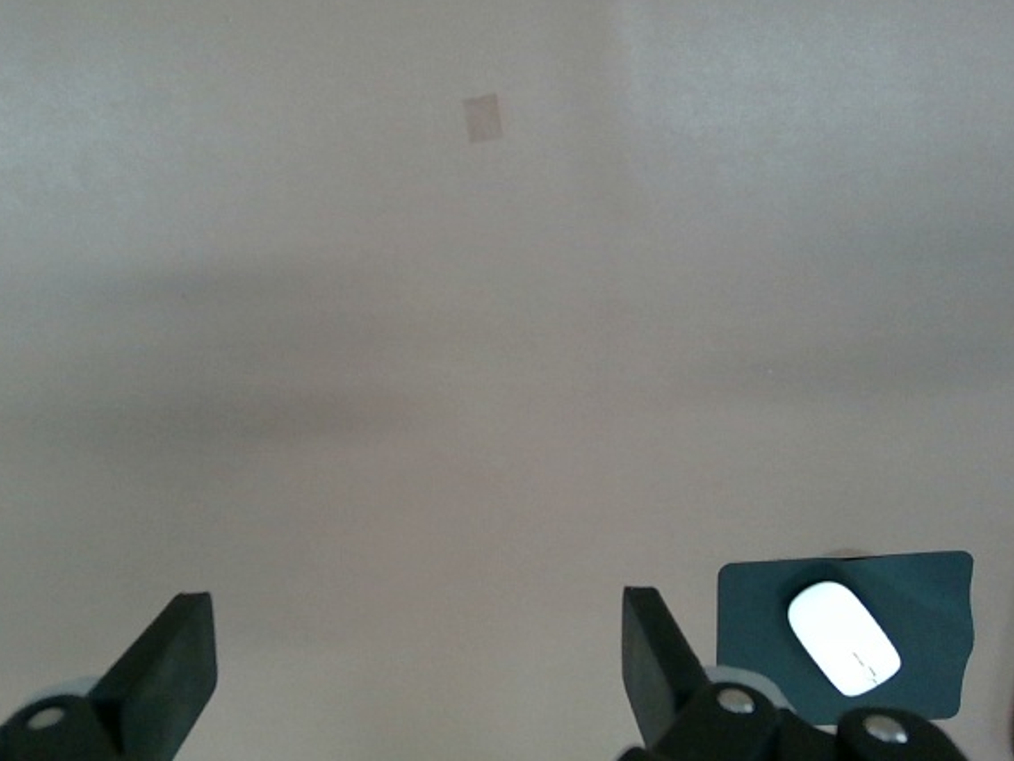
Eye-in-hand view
The mouse at 843,637 has a depth from the camera of 54.4 cm.
For the mouse at 843,637, the width is 5.8 cm.
